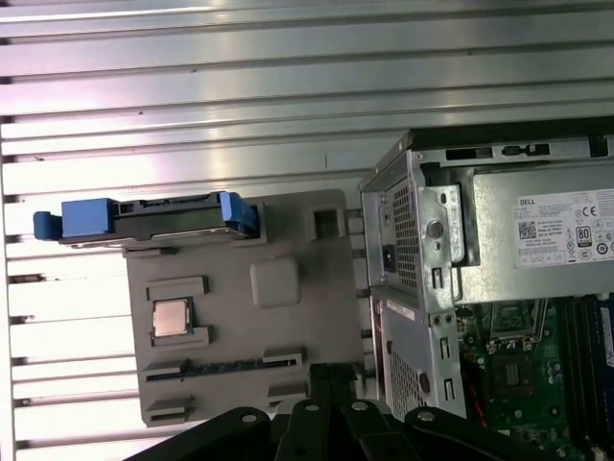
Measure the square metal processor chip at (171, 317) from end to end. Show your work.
Physical span ≈ 3.4 cm
Opposite edges: (152, 319), (189, 316)
Span in the image = √((189 − 152)² + (319 − 316)²) = 37 px
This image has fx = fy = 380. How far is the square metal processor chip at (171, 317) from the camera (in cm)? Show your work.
Depth = focal length × physical span / span in the image = 380 × 3.4 / 37 = 34.9 cm
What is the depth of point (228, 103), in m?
0.384
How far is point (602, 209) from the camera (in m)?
0.224
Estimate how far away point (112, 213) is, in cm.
22.0
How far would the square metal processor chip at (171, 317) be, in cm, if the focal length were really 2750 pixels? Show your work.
Depth = focal length × physical span / span in the image = 2750 × 3.4 / 37 = 252.7 cm
